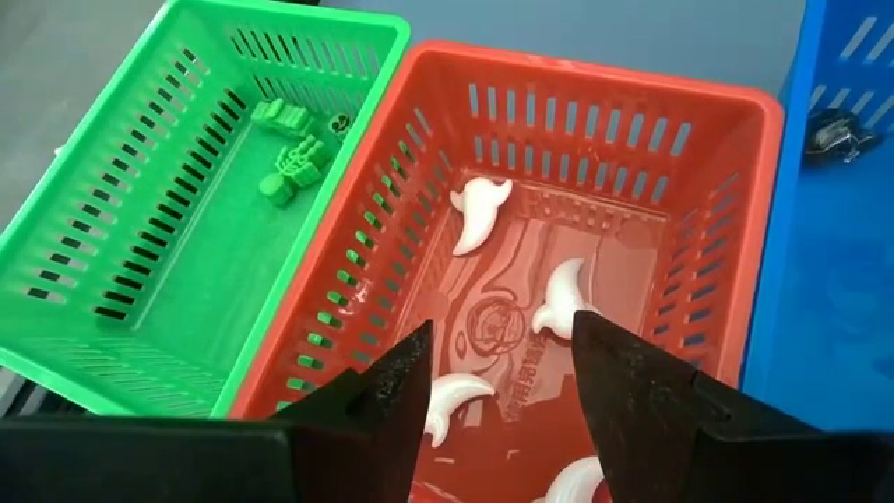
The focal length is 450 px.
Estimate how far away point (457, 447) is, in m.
0.155
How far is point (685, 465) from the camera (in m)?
0.061
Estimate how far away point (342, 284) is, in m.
0.143
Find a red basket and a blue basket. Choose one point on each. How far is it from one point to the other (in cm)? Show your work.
Red basket: at (634, 151), depth ~ 15.2 cm
Blue basket: at (820, 344), depth ~ 14.7 cm
Gap in the image plane ~ 8.8 cm
Depth gap = 15.2 - 14.7 = 0.5 cm
Distance = sqrt(gap in the image plane**2 + depth gap**2) = sqrt(8.8**2 + 0.5**2) = 8.8 cm
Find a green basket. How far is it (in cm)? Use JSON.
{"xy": [154, 252], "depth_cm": 19.8}
